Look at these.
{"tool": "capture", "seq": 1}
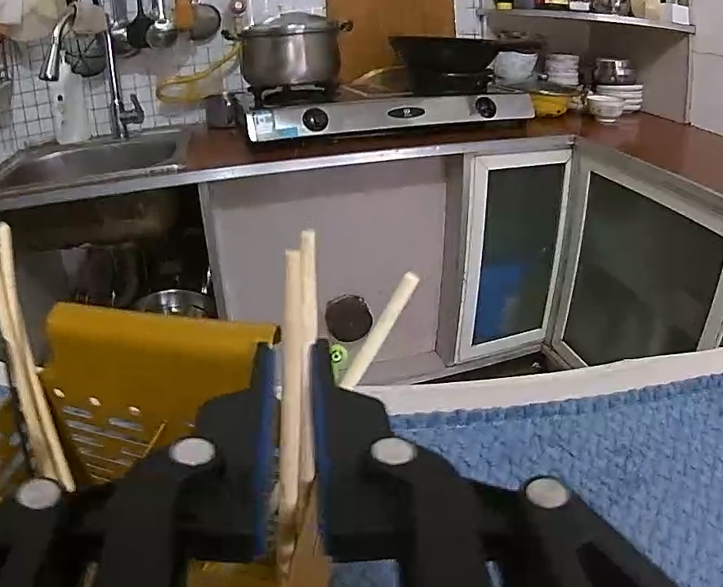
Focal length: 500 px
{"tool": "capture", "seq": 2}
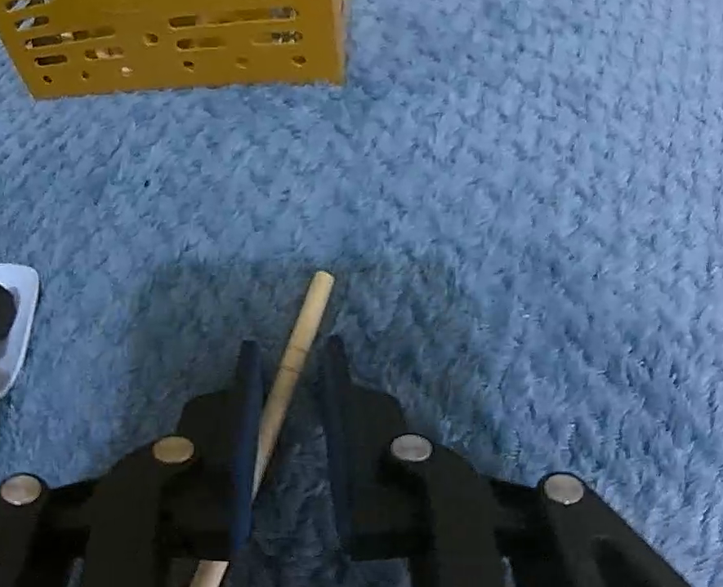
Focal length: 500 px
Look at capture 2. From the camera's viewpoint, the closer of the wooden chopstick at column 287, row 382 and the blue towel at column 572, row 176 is the wooden chopstick.
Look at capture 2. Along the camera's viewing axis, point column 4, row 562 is 4.9 cm out.
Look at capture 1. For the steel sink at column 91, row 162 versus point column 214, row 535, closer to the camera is point column 214, row 535.
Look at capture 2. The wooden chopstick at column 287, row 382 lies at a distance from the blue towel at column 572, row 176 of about 11.1 cm.
